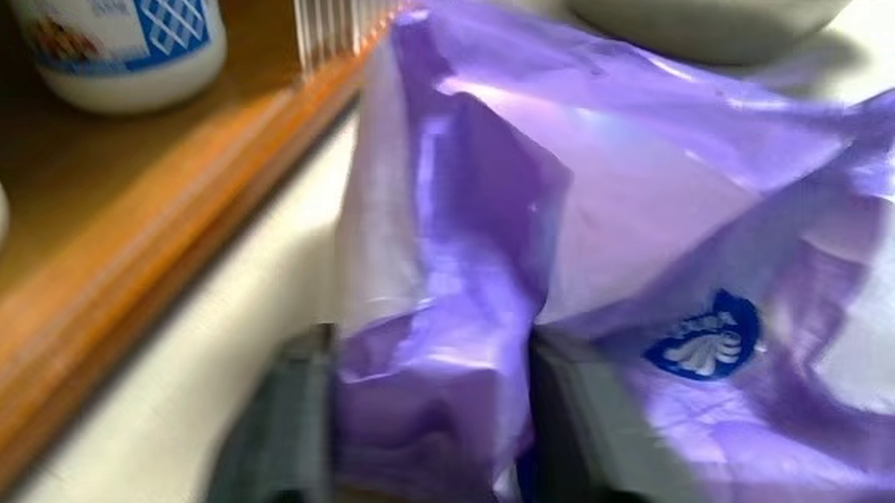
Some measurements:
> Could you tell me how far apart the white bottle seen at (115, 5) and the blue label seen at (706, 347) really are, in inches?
6 inches.
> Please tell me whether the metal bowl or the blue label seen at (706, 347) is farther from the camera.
The metal bowl.
